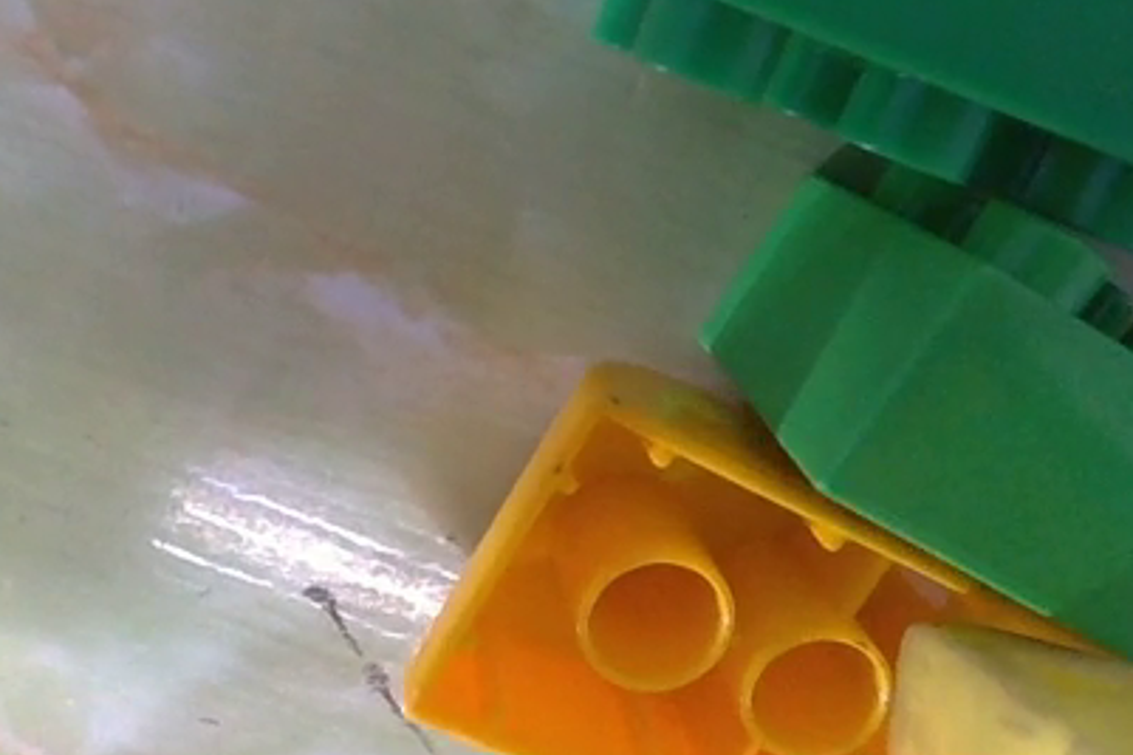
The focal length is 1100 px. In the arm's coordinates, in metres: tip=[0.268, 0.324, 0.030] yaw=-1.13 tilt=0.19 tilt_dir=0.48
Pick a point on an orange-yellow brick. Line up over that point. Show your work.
Orange-yellow brick: pixel (673, 668)
Spot straight below the gripper: (432, 687)
Gap right in the picture ≈ 0.020 m
Gap up in the picture ≈ 0.004 m
Picture right, in the arm's axes = (cos(yaw), sin(yaw)) = (cos(-1.13), sin(-1.13)) = (0.427, -0.904)
Picture up, in the arm's axes = (-sin(yaw), cos(yaw)) = (0.904, 0.427)
Move = gap right × picture right + gap up × picture up = 0.020 × (0.427, -0.904) + 0.004 × (0.904, 0.427) = (0.012, -0.016) m
New position = tip + move = (0.268, 0.324) + (0.012, -0.016) = (0.280, 0.308) m
Distance to move = √(0.012² + (-0.016)²) = 0.02000 m
Lined up already (within 0.02 m)? 0.02000 ≥ 0.02, so no
